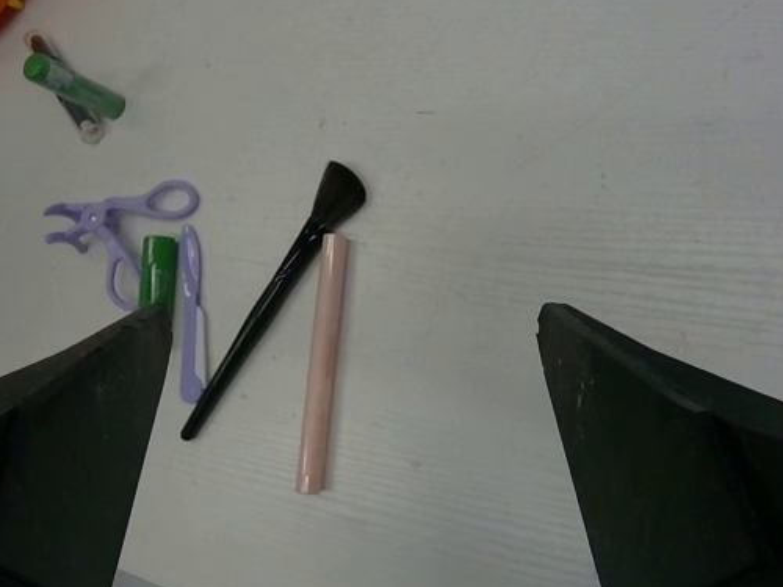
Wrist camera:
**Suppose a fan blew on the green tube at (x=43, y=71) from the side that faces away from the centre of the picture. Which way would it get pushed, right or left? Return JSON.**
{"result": "right"}

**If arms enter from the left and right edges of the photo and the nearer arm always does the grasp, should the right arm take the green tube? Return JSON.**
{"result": "no"}

